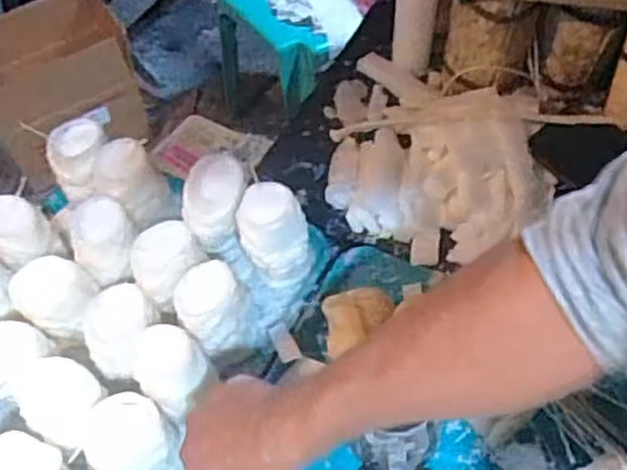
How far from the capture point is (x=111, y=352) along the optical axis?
65.0 centimetres

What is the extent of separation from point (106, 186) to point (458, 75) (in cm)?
40.8

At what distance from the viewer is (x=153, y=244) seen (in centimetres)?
69.9

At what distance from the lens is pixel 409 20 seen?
2.872ft

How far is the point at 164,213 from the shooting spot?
81.9 cm

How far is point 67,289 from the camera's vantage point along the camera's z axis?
69.9 cm

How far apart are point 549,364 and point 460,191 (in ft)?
1.117

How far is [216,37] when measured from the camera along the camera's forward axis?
2.094 meters

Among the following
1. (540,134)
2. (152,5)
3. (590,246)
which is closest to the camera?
(590,246)

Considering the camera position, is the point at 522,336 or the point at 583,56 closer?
the point at 522,336

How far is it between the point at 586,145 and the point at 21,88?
1.375 meters

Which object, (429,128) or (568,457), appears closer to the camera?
(568,457)

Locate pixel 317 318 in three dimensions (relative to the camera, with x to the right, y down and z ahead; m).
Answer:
(0.004, 0.087, 0.741)

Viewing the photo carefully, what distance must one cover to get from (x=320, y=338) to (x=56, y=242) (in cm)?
29.6

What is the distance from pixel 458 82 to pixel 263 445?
1.685ft

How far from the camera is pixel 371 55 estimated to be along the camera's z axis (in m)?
0.906

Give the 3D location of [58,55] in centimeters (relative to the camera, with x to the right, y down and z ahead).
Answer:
(-58.1, -40.5, 168.0)

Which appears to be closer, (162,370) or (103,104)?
(162,370)

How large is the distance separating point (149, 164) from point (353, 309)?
0.905 feet

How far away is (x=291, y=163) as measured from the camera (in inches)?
31.91

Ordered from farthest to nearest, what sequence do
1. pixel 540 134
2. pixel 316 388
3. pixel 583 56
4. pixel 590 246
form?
pixel 583 56 > pixel 540 134 > pixel 316 388 > pixel 590 246

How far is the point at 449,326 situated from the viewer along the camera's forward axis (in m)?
0.433

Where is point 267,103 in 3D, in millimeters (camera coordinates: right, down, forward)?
(-119, -338, 1913)
